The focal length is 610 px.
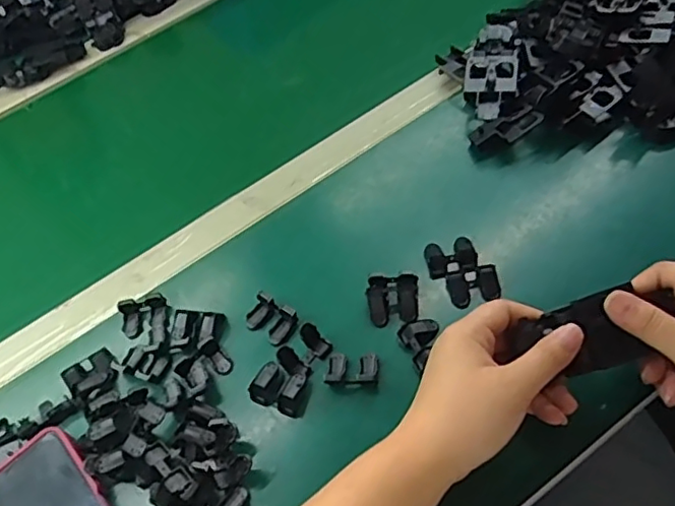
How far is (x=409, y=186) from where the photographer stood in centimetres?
52.1

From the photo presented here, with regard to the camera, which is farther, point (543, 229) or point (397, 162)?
point (397, 162)

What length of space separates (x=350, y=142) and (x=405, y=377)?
23.8cm

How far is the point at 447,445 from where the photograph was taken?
12.93 inches

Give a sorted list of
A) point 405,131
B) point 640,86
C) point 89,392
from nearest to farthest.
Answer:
point 89,392 < point 640,86 < point 405,131

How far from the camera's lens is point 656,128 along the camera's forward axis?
493 millimetres

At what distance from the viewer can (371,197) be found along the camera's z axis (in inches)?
20.27

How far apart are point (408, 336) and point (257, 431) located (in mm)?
124

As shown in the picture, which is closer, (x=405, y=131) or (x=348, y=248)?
(x=348, y=248)

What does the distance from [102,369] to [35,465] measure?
7.8cm

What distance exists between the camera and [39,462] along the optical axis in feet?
1.364

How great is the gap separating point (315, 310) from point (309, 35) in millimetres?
562

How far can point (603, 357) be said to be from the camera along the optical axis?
14.10 inches

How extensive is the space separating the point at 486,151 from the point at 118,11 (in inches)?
19.11

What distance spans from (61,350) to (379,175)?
296mm

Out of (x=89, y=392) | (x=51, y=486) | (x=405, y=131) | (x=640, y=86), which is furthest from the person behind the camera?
(x=405, y=131)

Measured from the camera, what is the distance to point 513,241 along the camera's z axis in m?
0.474

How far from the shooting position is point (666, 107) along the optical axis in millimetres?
496

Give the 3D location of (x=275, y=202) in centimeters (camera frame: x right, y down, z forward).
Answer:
(-5.4, -4.4, 53.7)

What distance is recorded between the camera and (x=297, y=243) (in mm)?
494

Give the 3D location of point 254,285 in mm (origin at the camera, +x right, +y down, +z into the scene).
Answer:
(-65, 25, 478)

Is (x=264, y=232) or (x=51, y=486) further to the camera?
(x=264, y=232)

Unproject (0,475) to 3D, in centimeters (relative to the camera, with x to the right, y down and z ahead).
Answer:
(-23.0, 15.2, 41.7)
